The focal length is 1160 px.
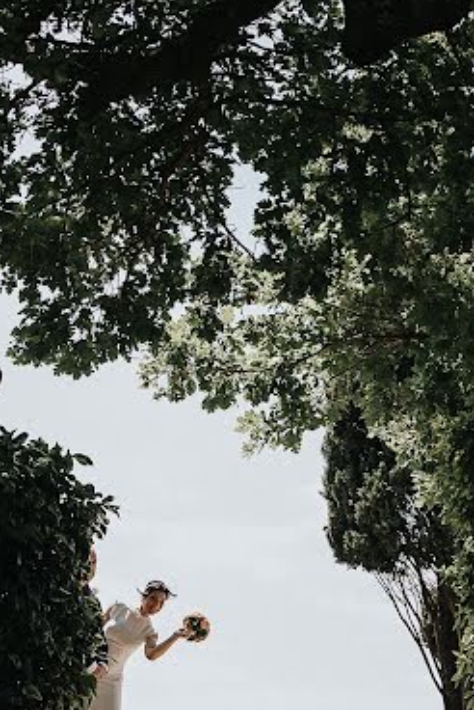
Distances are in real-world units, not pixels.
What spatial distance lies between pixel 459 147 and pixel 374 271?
2131 millimetres

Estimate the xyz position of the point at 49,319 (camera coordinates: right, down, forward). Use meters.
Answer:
(-1.55, -0.29, 9.54)

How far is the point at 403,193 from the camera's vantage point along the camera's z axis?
931cm

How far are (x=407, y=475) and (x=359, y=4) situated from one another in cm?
1779

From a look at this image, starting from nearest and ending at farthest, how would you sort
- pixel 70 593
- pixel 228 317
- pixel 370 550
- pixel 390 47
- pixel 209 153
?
pixel 70 593 < pixel 390 47 < pixel 209 153 < pixel 228 317 < pixel 370 550

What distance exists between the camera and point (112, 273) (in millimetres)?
9959

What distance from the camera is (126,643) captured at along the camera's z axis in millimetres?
10256

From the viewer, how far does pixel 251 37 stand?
356 inches

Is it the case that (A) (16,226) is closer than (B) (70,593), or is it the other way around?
(B) (70,593)

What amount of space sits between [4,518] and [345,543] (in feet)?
65.8

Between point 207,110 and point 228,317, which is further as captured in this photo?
point 228,317

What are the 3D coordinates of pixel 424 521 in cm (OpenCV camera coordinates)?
(399, 355, 2456)

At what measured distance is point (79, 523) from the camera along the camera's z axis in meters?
6.64

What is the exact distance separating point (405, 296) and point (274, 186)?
2.99m

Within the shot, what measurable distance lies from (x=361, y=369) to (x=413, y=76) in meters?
4.17

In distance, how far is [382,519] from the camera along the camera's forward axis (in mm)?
24850

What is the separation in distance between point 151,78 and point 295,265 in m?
1.97

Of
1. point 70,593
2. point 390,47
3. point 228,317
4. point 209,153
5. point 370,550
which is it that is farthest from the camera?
point 370,550

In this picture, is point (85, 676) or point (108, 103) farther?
point (108, 103)

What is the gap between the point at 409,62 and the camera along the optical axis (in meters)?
9.33

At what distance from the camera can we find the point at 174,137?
30.2 feet

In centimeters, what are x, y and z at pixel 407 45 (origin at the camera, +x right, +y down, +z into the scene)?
(135, -244, 931)

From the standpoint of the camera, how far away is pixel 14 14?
8044 millimetres
